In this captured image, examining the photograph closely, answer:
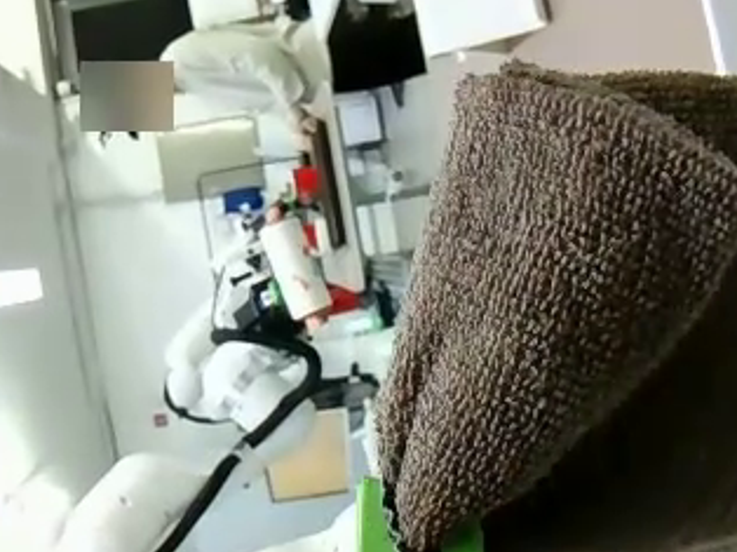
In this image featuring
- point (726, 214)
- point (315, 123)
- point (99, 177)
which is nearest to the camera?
point (726, 214)

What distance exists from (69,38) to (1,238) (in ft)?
6.32

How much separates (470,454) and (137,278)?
559.4cm

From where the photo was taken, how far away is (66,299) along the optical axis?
206.53 inches

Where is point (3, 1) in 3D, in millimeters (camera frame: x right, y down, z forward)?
(-2276, -1766, 4903)

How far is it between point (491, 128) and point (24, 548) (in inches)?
162.45

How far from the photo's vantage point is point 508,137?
0.12m

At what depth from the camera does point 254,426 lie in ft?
3.73

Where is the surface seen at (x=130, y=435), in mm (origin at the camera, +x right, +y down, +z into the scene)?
(-1522, 1038, 5313)

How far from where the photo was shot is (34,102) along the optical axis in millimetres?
5295

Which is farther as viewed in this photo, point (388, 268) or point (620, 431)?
point (388, 268)

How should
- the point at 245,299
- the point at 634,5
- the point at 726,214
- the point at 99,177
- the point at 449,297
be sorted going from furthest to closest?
1. the point at 99,177
2. the point at 245,299
3. the point at 634,5
4. the point at 449,297
5. the point at 726,214

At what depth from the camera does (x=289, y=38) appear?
2450 mm

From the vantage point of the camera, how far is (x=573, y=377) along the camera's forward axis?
10.9 cm

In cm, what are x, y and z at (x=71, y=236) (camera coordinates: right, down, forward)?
(-197.0, -27.0, 546.7)

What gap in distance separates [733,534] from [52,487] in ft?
15.07

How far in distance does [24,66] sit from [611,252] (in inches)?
221.89

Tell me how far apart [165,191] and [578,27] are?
5.21 meters

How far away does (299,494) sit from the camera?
334.3 cm

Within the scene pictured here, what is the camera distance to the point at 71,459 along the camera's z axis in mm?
4672

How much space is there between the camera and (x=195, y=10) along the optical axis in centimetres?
461.9

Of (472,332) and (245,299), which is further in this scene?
(245,299)

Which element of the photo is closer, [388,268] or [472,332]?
[472,332]
